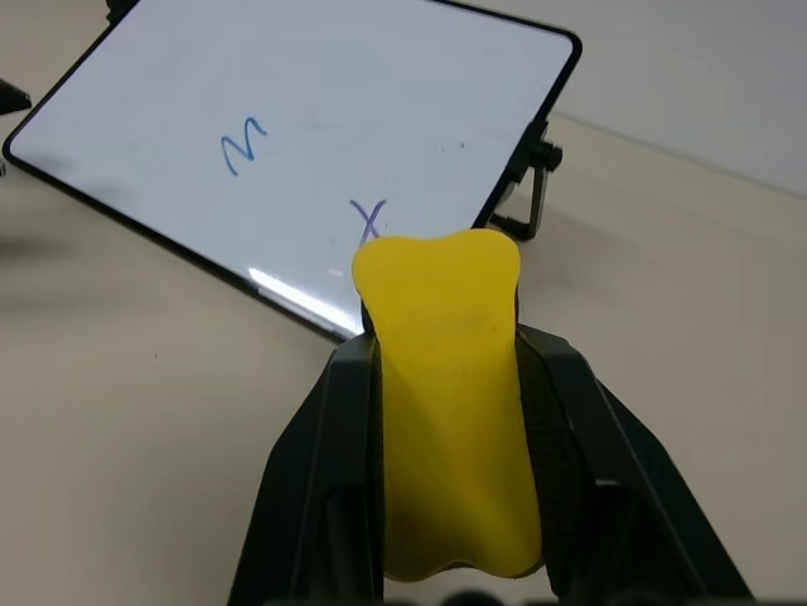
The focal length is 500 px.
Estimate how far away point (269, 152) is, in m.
0.26
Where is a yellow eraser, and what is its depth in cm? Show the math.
Pixel: (449, 417)
Opposite edges: (434, 238), (460, 566)
Apparent size = √((460 - 434)² + (566 - 238)²) = 329 px
Physical size ≈ 6.1 cm
Depth = focal length · physical size / apparent size = 500 · 6.1 / 329 = 9.3 cm
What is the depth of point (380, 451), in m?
0.08
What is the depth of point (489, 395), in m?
0.09
